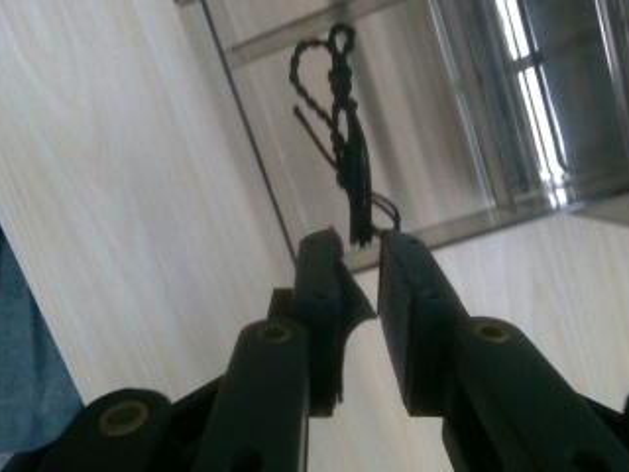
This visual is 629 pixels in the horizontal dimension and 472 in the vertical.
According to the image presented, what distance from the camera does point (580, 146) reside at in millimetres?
200

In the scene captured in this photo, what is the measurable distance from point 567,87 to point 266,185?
0.15 meters

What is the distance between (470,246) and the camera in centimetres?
21.3

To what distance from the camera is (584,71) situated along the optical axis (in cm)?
19.2

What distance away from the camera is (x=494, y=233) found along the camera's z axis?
0.693 feet

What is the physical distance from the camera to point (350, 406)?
0.24 meters

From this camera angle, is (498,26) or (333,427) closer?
(498,26)

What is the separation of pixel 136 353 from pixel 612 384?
0.26 meters

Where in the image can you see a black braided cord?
[344, 118]

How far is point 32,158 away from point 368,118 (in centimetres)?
16.7

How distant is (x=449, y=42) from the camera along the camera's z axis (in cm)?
19.2

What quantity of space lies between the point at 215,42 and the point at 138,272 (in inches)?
4.75

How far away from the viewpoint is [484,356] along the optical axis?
66 mm

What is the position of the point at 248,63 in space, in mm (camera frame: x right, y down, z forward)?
(-31, -80, 198)

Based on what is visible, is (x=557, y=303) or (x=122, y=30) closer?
(x=122, y=30)

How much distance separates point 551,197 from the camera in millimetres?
206

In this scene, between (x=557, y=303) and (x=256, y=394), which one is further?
(x=557, y=303)

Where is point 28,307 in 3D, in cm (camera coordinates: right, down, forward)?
(-18.2, 4.6, 27.1)
